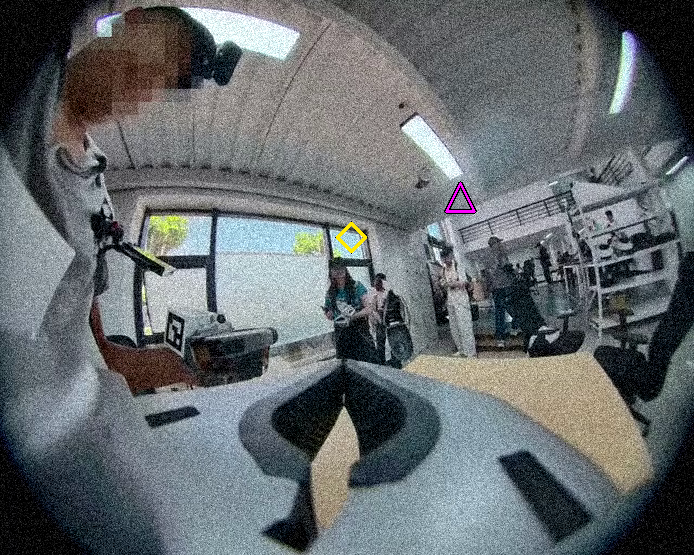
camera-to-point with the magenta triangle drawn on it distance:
2.66 m
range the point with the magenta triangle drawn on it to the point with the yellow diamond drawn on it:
2.33 m
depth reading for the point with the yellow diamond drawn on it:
3.20 m
